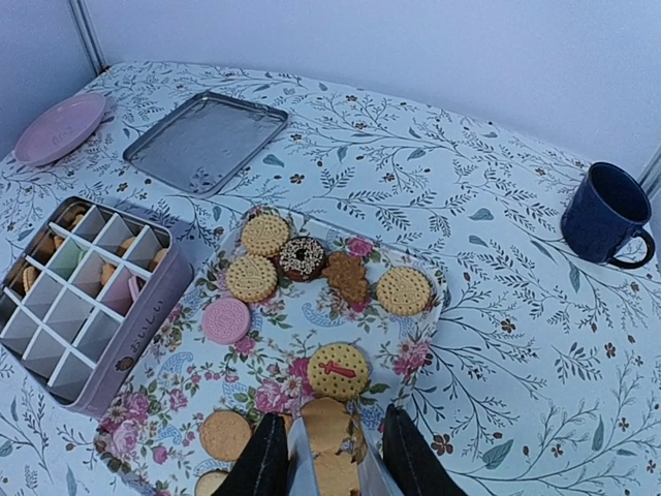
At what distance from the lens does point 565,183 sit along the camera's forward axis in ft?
1.338

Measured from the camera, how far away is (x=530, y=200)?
1.267 feet

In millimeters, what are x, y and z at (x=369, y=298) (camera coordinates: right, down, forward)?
(33, 46, 310)

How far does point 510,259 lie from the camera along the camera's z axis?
0.337m

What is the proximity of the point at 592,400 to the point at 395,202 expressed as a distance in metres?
0.294

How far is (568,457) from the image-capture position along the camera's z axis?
0.219 metres

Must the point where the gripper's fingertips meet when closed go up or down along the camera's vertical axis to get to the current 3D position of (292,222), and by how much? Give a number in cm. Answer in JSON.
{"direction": "up", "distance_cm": 7.6}

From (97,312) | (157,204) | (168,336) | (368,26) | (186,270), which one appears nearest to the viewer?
(97,312)

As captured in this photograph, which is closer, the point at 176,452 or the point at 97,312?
the point at 176,452

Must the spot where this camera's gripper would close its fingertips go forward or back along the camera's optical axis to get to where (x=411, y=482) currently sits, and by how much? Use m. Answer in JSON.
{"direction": "back", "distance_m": 0.028}

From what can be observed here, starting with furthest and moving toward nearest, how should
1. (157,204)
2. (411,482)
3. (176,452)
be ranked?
1. (157,204)
2. (176,452)
3. (411,482)

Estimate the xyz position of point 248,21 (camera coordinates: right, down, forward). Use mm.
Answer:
(-142, -382, 504)

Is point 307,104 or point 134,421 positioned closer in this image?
point 134,421

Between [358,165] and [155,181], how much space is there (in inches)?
10.18

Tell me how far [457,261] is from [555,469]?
221 millimetres

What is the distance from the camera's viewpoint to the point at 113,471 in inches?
7.90

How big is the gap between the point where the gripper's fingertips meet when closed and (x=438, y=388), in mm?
203

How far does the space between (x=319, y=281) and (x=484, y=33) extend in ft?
1.320

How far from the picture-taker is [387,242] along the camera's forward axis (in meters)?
0.351

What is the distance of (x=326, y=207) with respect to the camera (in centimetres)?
37.7

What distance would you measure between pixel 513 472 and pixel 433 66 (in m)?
0.516

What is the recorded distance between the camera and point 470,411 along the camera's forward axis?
9.92 inches

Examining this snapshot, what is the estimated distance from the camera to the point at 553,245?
13.70 inches

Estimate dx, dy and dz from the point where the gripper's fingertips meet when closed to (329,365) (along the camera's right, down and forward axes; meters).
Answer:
(-0.003, 0.042, 0.175)

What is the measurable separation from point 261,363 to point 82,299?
17.8 cm

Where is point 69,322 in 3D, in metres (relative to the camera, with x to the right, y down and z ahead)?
(-0.246, 0.072, 0.262)

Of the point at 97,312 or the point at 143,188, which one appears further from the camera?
the point at 143,188
